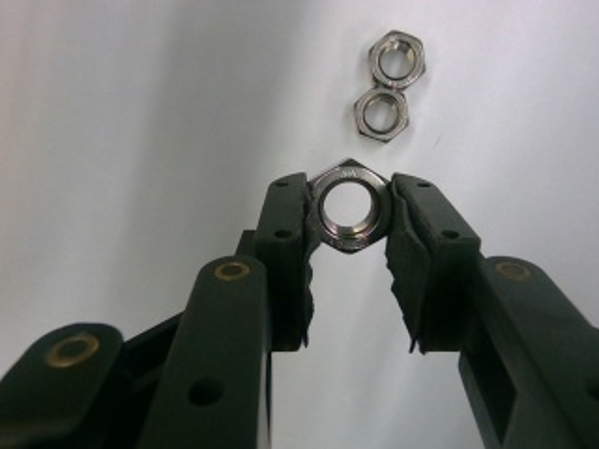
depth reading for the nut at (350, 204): 18.2 centimeters.
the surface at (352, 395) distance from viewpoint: 19.5 centimeters.
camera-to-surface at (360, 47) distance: 17.1 centimeters.
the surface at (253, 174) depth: 18.4 centimeters.
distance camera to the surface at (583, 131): 16.7 centimeters.
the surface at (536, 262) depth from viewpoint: 17.8 centimeters.
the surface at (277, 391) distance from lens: 19.9 centimeters.
